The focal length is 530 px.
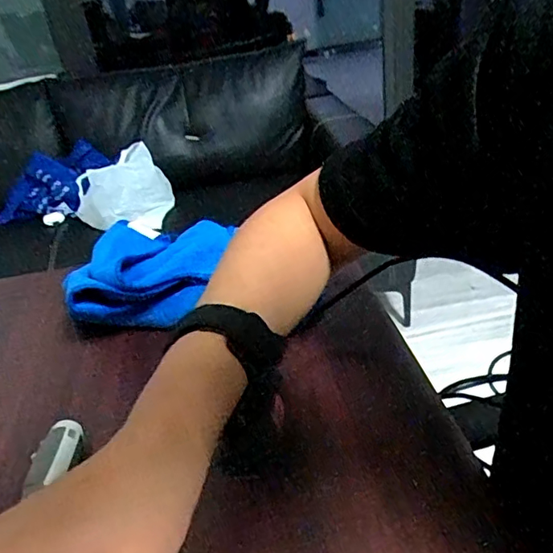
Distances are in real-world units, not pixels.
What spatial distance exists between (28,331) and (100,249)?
0.121m

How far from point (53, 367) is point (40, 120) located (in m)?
2.240

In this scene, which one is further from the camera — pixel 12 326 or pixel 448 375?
pixel 448 375

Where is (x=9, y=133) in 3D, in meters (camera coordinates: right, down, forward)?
(-1.217, -0.653, 2.421)

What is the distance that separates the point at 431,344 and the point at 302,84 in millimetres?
1032

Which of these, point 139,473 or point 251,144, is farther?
point 251,144

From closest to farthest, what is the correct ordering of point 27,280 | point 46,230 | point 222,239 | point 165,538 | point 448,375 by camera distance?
point 165,538
point 222,239
point 27,280
point 448,375
point 46,230

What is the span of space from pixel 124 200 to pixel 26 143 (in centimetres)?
117.6

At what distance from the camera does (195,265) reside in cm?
48.7

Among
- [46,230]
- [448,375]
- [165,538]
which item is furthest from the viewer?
[46,230]

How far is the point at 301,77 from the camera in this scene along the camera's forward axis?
1.893m

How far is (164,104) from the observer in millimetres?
1891

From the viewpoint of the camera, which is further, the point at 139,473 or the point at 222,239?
the point at 222,239

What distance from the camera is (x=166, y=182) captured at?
1.792m

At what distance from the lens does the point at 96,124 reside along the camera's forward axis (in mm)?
2101

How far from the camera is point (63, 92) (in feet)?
6.898

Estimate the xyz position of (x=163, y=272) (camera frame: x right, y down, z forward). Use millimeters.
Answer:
(-101, -3, 473)

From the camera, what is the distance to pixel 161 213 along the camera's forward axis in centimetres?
179.5

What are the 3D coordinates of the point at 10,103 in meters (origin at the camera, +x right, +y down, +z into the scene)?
(-1.096, -0.714, 2.193)

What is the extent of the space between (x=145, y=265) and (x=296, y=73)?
1.556 meters

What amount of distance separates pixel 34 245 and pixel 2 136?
818mm

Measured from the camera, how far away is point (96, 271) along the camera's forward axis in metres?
0.478

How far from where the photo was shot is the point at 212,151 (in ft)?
6.700
